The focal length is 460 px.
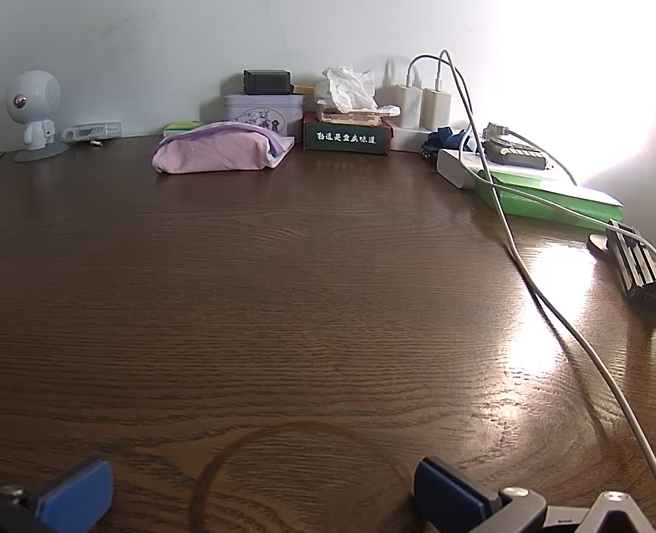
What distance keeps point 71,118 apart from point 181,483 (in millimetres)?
691

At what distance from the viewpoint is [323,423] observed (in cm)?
17.6

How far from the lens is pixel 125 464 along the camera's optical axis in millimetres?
146

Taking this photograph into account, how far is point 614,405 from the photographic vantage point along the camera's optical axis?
198mm

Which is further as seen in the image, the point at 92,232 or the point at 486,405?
the point at 92,232

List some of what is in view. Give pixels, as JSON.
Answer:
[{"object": "white cable", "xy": [572, 327]}, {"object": "dark ring stain", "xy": [304, 505]}]

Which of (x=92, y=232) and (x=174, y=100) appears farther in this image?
(x=174, y=100)

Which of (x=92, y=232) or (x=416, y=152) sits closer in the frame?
(x=92, y=232)

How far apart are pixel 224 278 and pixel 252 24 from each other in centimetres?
48.9

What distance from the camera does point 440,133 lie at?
57.1cm

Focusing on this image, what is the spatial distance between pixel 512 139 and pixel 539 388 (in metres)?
0.476

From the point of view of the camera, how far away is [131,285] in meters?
0.259

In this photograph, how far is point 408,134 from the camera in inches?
23.57

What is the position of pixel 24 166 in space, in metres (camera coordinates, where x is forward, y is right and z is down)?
(0.523, -0.401, -0.155)

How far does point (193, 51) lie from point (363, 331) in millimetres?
558

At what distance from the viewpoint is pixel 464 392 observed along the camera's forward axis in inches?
7.85

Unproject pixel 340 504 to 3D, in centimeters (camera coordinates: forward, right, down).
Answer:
(14.2, 0.6, 8.0)

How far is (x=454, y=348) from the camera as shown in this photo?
229 mm
